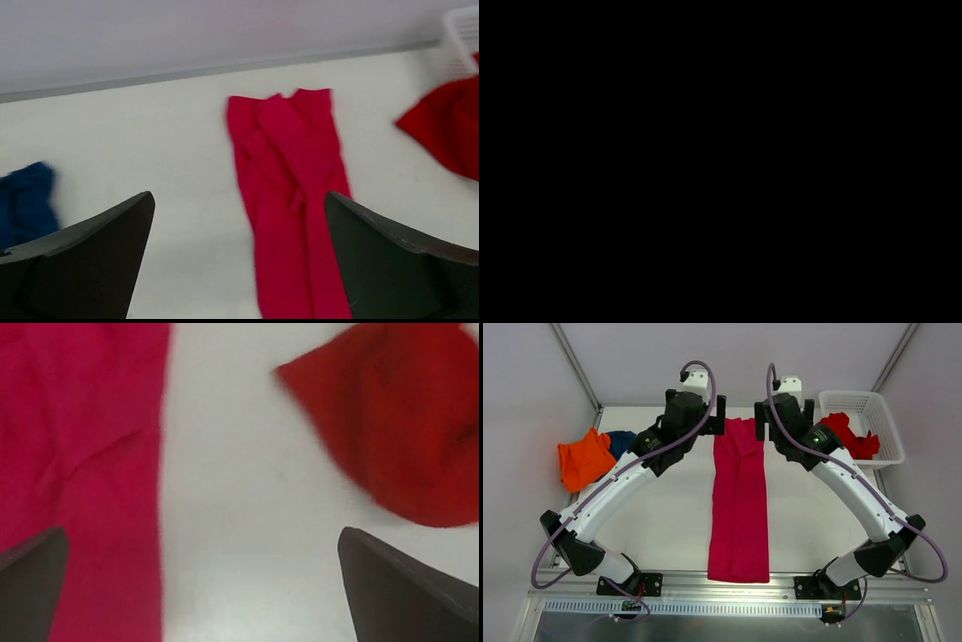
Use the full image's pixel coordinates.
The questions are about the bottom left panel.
Q: I want to know how far the red shirt seen at (420,420) is from the camera.
A: 45.3 centimeters
Q: What forward distance along the gripper's pointing direction separates the fingertips from the strip seen at (63,456)?
A: 22.9 centimeters
Q: What's the horizontal offset of the strip seen at (63,456) from the tool tip in this view?
A: 13.5 centimeters left
Q: Check: the red shirt seen at (420,420) lies to the left of the end effector? Yes or no?
A: no
